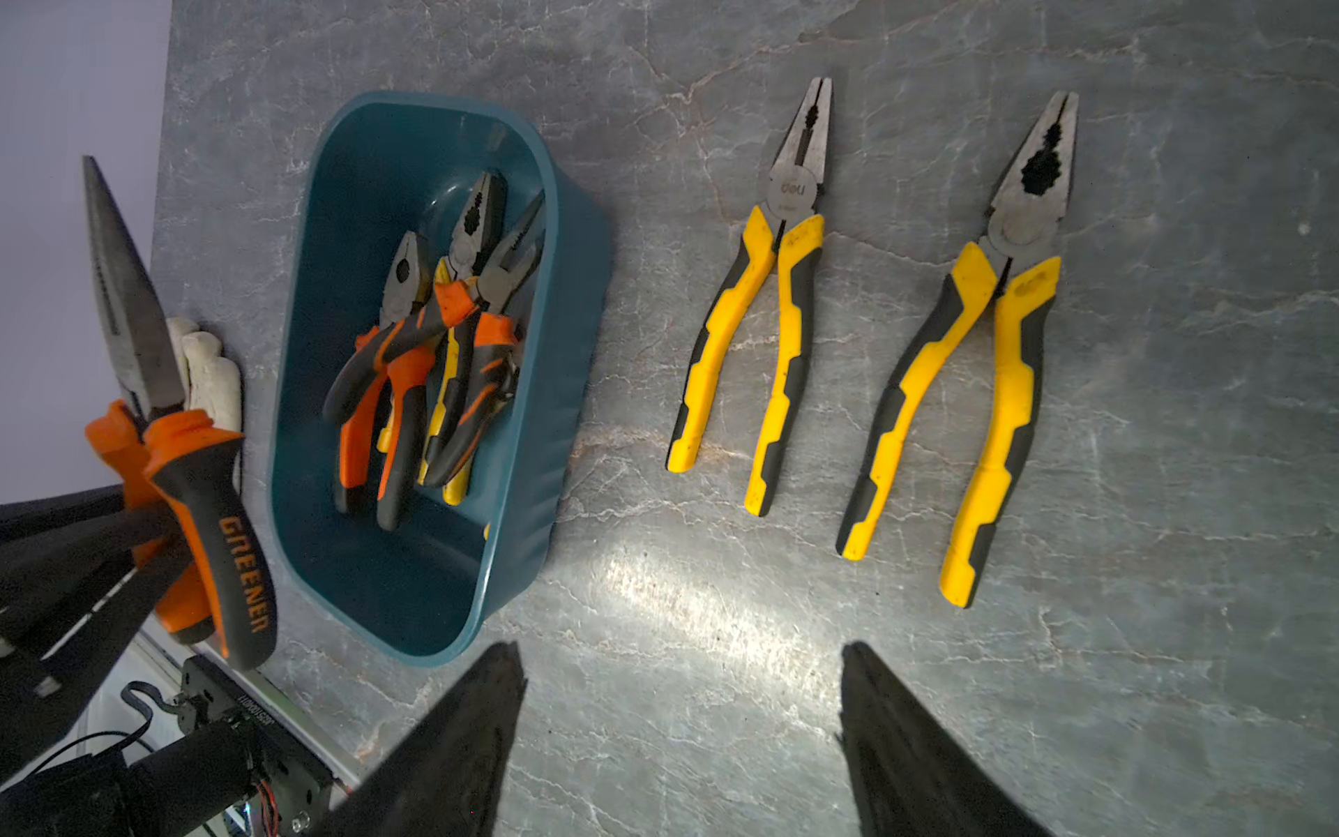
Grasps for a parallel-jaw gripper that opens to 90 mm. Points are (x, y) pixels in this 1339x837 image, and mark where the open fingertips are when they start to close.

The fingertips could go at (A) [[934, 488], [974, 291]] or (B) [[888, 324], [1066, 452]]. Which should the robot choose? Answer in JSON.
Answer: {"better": "B", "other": "finger_hits_object"}

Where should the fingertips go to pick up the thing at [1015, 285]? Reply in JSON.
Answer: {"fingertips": [[877, 331], [1077, 381]]}

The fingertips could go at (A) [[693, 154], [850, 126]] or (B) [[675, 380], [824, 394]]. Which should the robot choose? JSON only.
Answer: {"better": "B", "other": "off_balance"}

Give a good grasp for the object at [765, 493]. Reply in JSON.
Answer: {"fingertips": [[702, 287], [847, 323]]}

